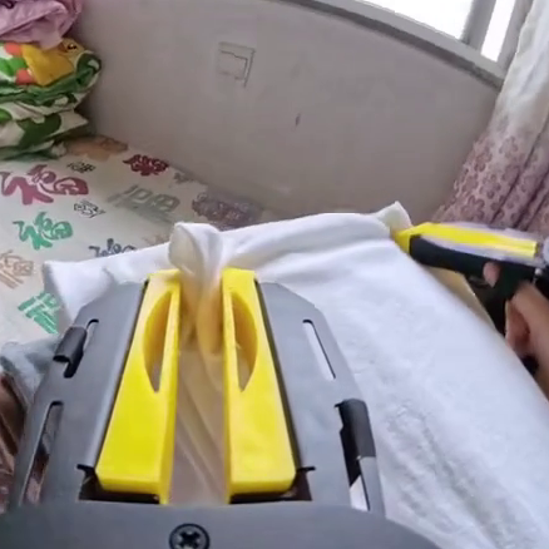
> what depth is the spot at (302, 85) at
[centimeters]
93.7 centimeters
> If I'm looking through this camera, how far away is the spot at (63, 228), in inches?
26.6 inches
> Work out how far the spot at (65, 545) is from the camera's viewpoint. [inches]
1.6 inches
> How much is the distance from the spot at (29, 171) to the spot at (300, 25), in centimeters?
88.6 centimeters
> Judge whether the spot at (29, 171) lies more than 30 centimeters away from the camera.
Yes
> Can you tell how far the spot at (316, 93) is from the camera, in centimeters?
93.6 centimeters
